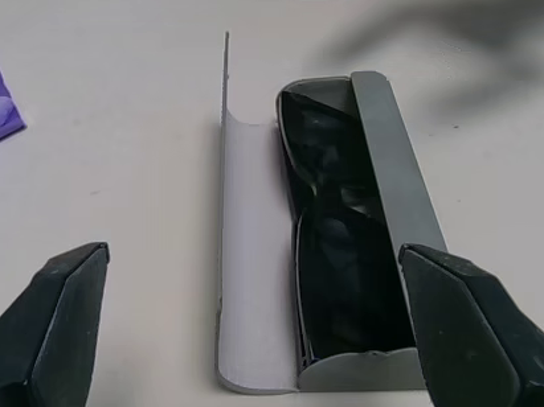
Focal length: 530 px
Please estimate how far pixel x=283, y=50 lies from pixel x=184, y=349.
A. 55 millimetres
B. 414 millimetres
C. 108 millimetres
D. 211 millimetres
Answer:
D. 211 millimetres
Find the depth of pixel x=404, y=383.
A. 82 millimetres
B. 170 millimetres
C. 720 millimetres
D. 350 millimetres
Answer:
B. 170 millimetres
Which would the camera see as farther away: pixel x=46, y=83 or pixel x=450, y=362?
A. pixel x=46, y=83
B. pixel x=450, y=362
Answer:
A. pixel x=46, y=83
Give me the depth of pixel x=283, y=50.
A. 684 millimetres
B. 333 millimetres
Answer:
B. 333 millimetres
Distance of pixel x=184, y=7 from camera < 300 millimetres?
A. No
B. Yes
Answer:
A. No
Determine whether pixel x=184, y=349 is positioned farther from the camera than pixel x=48, y=42.
A. Yes
B. No
Answer:
B. No
How far is pixel x=48, y=42 located from pixel x=404, y=383?
A. 685 millimetres
B. 336 millimetres
Answer:
B. 336 millimetres
